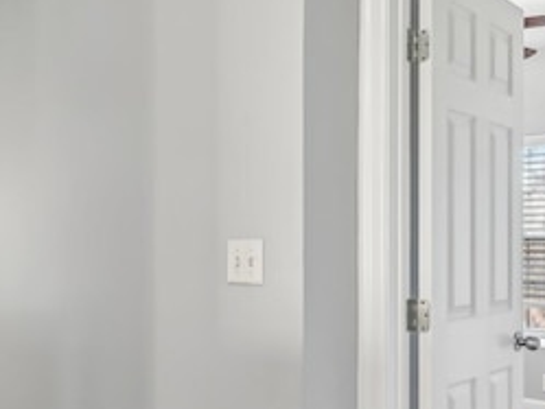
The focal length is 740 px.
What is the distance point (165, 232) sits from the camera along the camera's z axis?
2.13 m

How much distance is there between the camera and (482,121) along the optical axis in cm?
243

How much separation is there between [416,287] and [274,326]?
1.55ft

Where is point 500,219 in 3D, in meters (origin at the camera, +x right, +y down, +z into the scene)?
(0.72, 0.06, 2.54)

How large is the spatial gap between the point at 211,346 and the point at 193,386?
0.14 metres

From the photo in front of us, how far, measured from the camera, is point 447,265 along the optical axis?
2.20 metres

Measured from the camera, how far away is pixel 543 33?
554 cm

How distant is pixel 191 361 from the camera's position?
205 centimetres

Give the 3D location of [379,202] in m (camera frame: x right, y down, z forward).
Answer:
(0.27, 0.00, 2.02)

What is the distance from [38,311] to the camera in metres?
2.49

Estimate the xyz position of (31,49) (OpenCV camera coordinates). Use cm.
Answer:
(-86, -55, 256)

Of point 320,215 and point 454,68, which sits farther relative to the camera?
point 454,68

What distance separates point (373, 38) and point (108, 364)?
4.04 feet

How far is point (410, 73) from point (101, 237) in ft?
3.38

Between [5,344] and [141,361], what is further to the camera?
[5,344]

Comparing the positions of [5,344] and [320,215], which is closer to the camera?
[320,215]

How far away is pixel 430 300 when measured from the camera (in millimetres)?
2104

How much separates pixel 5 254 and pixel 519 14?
6.58 feet

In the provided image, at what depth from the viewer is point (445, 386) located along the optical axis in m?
2.17

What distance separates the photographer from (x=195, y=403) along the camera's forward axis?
6.68 ft

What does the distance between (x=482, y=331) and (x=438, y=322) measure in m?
0.32
